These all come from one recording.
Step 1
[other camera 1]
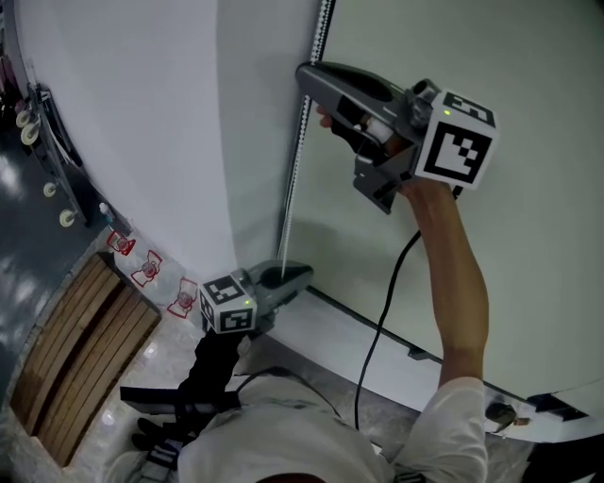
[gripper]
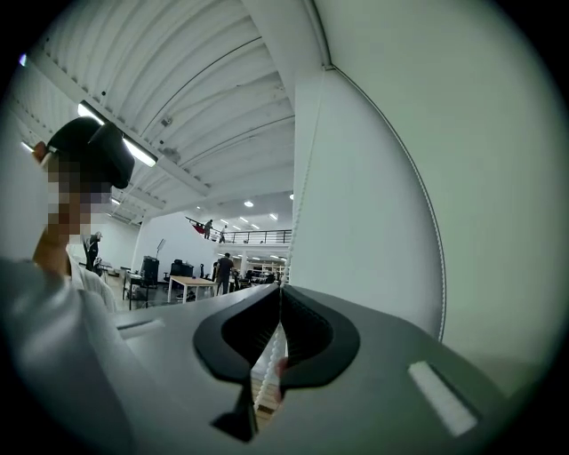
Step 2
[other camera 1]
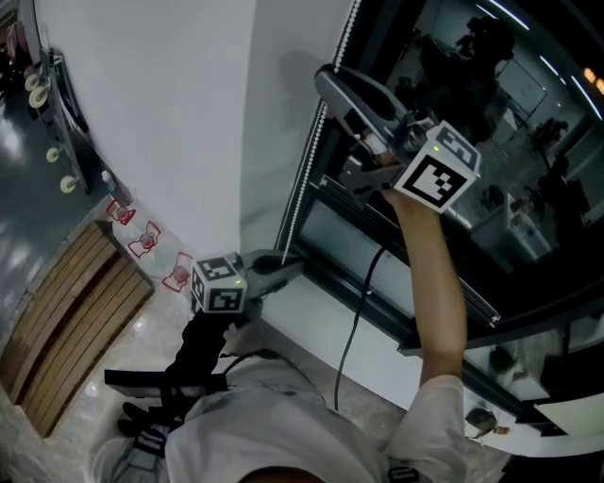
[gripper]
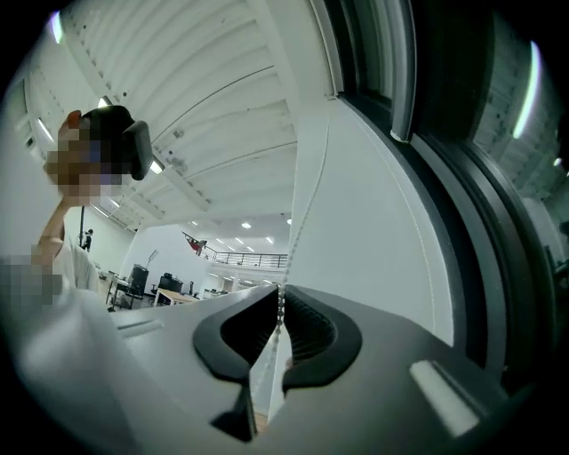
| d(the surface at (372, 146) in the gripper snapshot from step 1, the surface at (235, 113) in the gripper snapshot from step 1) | 4.0 ft |
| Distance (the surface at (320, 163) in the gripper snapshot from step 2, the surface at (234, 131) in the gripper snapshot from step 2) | 4.0 ft |
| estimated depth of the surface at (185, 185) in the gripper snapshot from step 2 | 5.6 ft |
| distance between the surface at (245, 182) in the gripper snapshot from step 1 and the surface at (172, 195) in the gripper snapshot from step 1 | 6.3 ft |
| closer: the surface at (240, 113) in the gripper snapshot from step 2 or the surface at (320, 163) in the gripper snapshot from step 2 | The surface at (320, 163) in the gripper snapshot from step 2 |
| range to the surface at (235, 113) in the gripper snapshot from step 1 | 3.1 ft |
